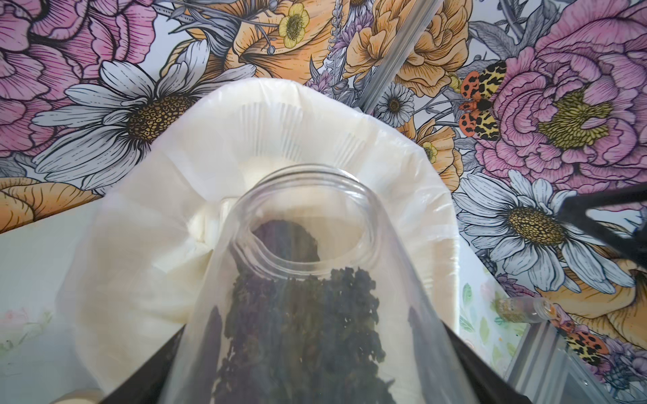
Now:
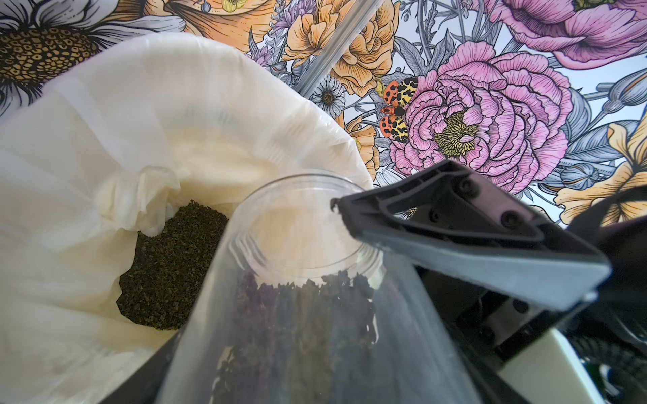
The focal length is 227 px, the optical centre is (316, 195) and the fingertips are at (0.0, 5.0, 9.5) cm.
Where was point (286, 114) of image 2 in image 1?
[345, 133]
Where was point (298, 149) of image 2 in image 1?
[360, 163]
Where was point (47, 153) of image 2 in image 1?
[153, 196]
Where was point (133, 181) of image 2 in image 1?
[216, 210]
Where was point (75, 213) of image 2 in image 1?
[176, 241]
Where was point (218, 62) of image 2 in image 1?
[279, 97]
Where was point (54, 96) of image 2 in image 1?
[155, 152]
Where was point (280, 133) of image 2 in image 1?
[341, 151]
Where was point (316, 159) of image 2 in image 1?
[382, 172]
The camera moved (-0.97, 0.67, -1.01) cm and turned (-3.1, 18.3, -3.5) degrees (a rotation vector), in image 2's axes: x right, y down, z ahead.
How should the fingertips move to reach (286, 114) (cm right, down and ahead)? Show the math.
Same point in image 1: (345, 133)
Lens distortion: small
Without the rotation = (345, 133) rotated by (3.1, -18.3, 3.5) degrees = (276, 119)
Disparity in x = 276 - 286 = -10 px
Pixels from centre = 276 - 316 = -40 px
Depth = (focal length * move right - pixels from centre * move ahead) / disparity = (227 * (-0.97) - (-40) * (-1.01)) / (-10) = (-220.19 - 40.4) / (-10) = -260.59 / (-10) = 26.1 cm
Right of the camera ≈ -3.5 cm
Down from the camera ≈ -8.7 cm
From the fingertips = (right, down, depth) - fingertips = (-3.5, -8.7, 26.1) - (0.0, 5.0, 9.5) = (-3.5, -13.7, 16.6) cm
Between the fingers? no
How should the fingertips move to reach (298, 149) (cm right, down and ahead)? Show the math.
Same point in image 1: (360, 163)
Lens distortion: small
Without the rotation = (360, 163) rotated by (3.1, -18.3, 3.5) degrees = (289, 151)
Disparity in x = 289 - 298 = -9 px, too small to triangulate
Estimated depth ≈ 28.0 cm
Right of the camera ≈ -2.3 cm
Down from the camera ≈ -5.4 cm
From the fingertips = (right, down, depth) - fingertips = (-2.3, -5.4, 28.0) - (0.0, 5.0, 9.5) = (-2.3, -10.4, 18.5) cm
Between the fingers? no
